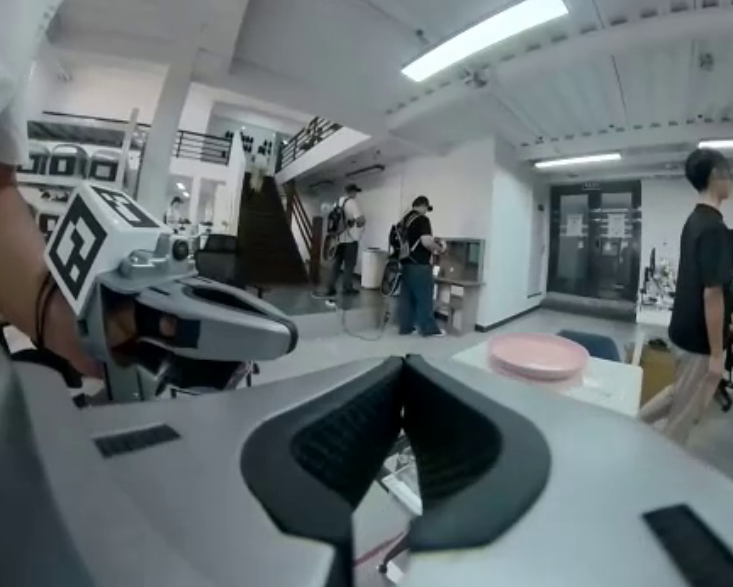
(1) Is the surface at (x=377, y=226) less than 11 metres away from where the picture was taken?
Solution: Yep
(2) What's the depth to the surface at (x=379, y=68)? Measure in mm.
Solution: 1889 millimetres
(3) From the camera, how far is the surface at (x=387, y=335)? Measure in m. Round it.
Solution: 3.48 metres
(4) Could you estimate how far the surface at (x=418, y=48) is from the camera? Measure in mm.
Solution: 1521 millimetres
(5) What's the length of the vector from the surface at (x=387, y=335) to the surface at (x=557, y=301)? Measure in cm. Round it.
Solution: 395 centimetres
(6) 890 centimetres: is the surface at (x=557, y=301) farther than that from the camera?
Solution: Nope
